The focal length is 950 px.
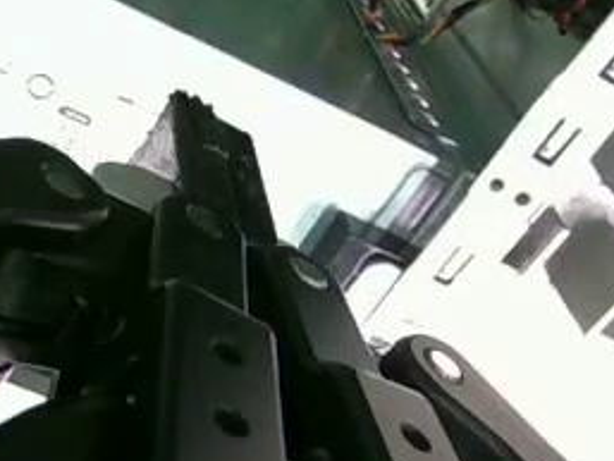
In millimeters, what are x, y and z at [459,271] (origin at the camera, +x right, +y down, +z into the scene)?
(35, 10, 238)

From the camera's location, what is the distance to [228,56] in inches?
8.45

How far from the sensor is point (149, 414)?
0.084 metres

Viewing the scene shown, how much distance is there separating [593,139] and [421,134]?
0.133 ft

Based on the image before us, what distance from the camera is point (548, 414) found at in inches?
20.11

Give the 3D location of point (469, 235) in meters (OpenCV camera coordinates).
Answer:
(0.037, 0.001, 0.232)

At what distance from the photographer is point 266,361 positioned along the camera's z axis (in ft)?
0.322

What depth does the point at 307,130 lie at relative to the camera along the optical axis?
227 mm

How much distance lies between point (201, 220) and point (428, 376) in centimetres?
3.4

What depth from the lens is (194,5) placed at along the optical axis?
0.756 feet

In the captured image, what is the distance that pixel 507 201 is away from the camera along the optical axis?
228 millimetres

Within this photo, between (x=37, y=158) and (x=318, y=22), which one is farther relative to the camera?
(x=318, y=22)

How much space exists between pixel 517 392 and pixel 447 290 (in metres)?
0.276

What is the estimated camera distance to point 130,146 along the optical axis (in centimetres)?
22.3

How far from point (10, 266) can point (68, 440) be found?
0.098ft

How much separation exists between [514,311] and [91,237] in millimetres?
380

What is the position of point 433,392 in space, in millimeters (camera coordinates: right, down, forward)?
(15, 20, 120)

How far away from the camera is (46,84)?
0.694 feet

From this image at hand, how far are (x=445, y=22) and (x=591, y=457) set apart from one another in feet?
1.077
